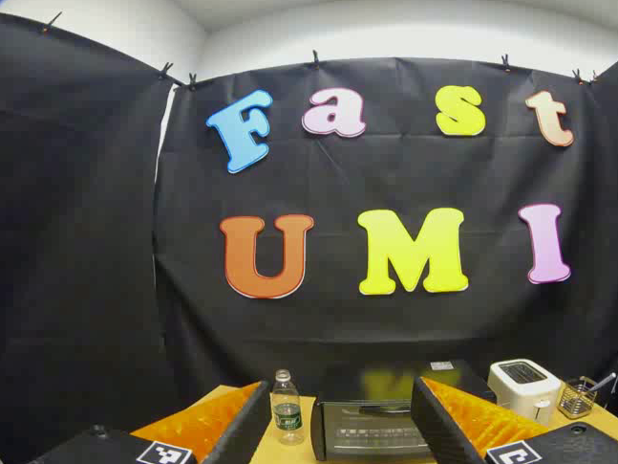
Can you tell how far point (249, 177) is from the camera? Answer: 101.3 centimetres
Which of point (223, 272) and point (466, 381) is the camera farther from? Answer: point (223, 272)
Is point (581, 245) less than 40 centimetres out from the lens? True or false? Answer: false
